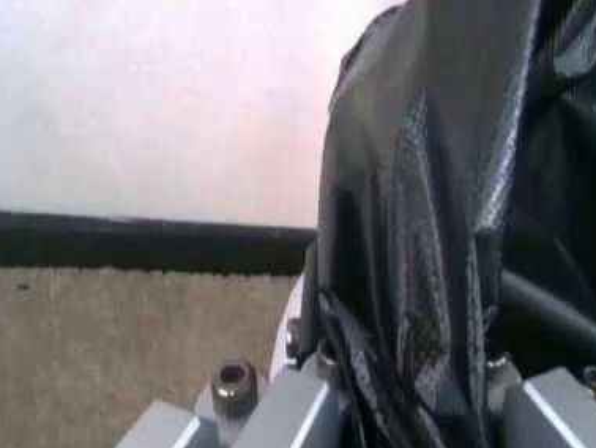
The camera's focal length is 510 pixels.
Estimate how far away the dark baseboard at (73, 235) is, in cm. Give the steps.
True size: about 4.0 cm
Opposite edges: (73, 265), (74, 216)
Size in pixels = sqrt((74 - 73)^2 + (265 - 216)^2) = 49 px
Distance from the camera = focal length * true size / size in pixels = 510 * 4.0 / 49 = 41.6 cm
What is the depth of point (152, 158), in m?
0.42
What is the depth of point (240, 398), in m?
0.09
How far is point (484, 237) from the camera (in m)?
0.08
